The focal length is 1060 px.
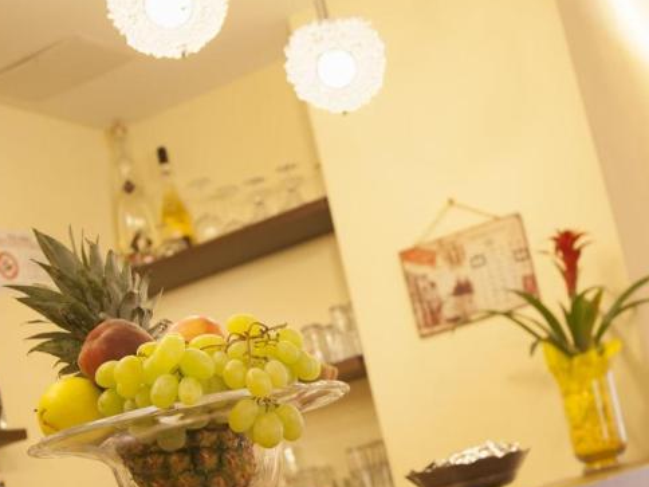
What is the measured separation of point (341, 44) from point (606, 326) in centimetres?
103

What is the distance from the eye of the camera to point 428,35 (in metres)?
3.44

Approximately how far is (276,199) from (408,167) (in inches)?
23.3

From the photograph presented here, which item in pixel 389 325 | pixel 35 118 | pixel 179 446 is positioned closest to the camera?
pixel 179 446

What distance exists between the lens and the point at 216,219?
3955 mm

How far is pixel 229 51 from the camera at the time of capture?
3893mm

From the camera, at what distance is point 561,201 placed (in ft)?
10.3

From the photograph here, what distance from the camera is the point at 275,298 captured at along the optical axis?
3925mm

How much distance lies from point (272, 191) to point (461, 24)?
0.93 meters

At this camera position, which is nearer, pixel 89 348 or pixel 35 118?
pixel 89 348

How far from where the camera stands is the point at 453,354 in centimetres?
328

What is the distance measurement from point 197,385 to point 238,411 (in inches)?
2.3

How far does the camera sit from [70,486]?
3.62m

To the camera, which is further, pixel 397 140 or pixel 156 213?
pixel 156 213

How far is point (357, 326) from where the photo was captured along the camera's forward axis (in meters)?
3.52

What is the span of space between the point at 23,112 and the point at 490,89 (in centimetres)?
173

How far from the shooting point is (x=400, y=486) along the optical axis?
3.36 metres

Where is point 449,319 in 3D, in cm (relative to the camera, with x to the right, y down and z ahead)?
(39, 24, 329)

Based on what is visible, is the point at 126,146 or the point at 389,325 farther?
the point at 126,146

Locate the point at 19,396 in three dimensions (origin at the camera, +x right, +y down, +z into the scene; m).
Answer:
(-0.98, 0.50, 3.58)

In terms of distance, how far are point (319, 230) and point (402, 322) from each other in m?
0.54

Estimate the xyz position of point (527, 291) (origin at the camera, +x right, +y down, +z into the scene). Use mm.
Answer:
(606, 143, 3136)

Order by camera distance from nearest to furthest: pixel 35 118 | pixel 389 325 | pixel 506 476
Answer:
pixel 506 476 < pixel 389 325 < pixel 35 118
